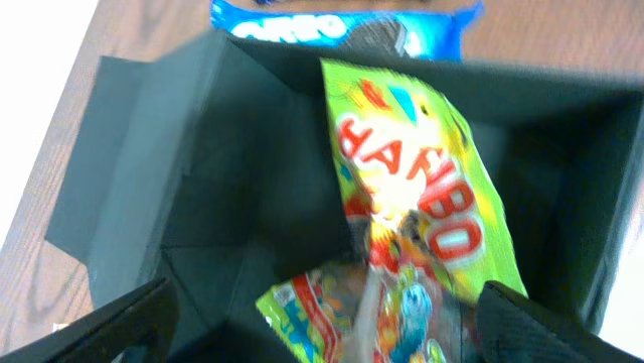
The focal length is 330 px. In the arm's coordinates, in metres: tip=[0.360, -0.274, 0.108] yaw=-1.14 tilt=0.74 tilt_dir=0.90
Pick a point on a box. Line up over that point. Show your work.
Box: at (222, 218)
Spot straight below the gripper: (391, 271)
Gap right in the image: about -0.097 m
Gap up in the image: about 0.030 m
Image right, in the arm's axes = (cos(yaw), sin(yaw)) = (cos(-1.14), sin(-1.14)) = (0.418, -0.909)
Image up, in the arm's axes = (-sin(yaw), cos(yaw)) = (0.909, 0.418)
Move = gap right * image right + gap up * image up = -0.097 * (0.418, -0.909) + 0.030 * (0.909, 0.418) = (-0.013, 0.101) m
New position = tip + move = (0.360, -0.274) + (-0.013, 0.101) = (0.347, -0.173) m
Distance to move = sqrt((-0.013)^2 + 0.101^2) = 0.102 m
Lined up before the move (within 0.02 m)? 0.102 >= 0.02, so no
